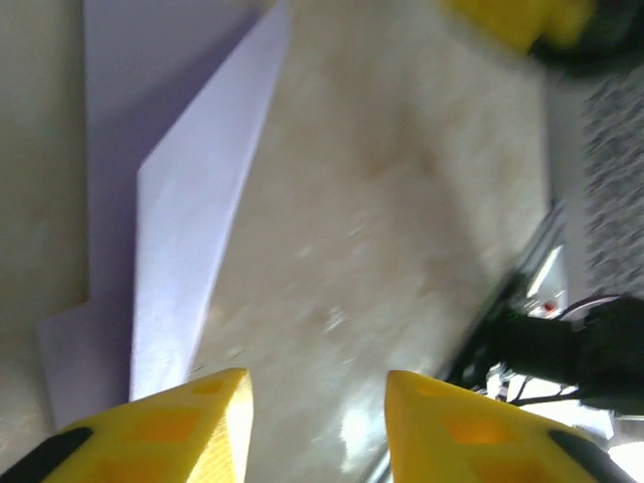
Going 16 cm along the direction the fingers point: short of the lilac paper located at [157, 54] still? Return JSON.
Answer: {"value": false}
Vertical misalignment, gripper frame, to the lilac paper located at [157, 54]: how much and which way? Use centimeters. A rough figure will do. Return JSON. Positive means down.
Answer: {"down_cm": -7}
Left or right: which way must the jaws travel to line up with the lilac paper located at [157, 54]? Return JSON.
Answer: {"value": "left"}
